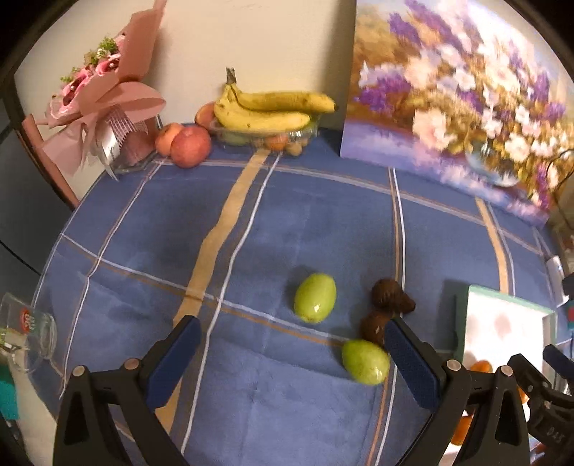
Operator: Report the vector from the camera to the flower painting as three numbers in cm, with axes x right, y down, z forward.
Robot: (19.4, -23.6, 23.8)
